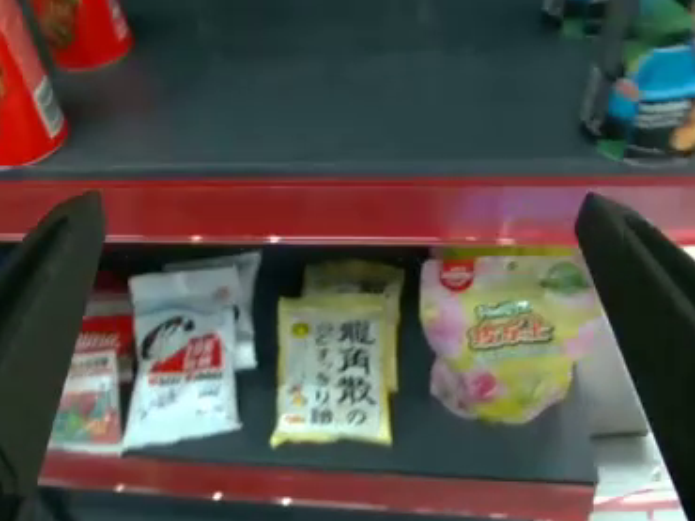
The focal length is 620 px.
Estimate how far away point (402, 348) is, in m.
0.751
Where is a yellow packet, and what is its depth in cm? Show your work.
Pixel: (333, 328)
Edges: (278, 370), (381, 372)
Span in pixels = sqrt((381 - 278)^2 + (372 - 370)^2) = 103 px
Real span: about 11.9 cm
Distance from the camera = focal length * real span / span in pixels = 620 * 11.9 / 103 = 71.6 cm
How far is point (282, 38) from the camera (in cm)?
49.0
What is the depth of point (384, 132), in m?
0.373
